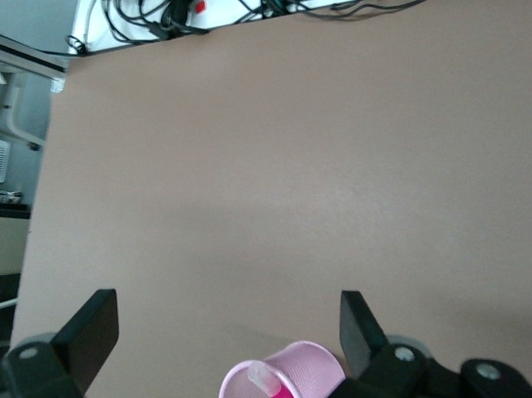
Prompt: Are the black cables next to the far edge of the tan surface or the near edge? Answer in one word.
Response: Far

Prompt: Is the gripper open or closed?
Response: It is open.

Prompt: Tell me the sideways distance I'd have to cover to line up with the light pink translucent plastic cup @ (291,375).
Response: Right: 4.3 cm

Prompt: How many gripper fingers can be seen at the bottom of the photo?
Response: There are two gripper fingers.

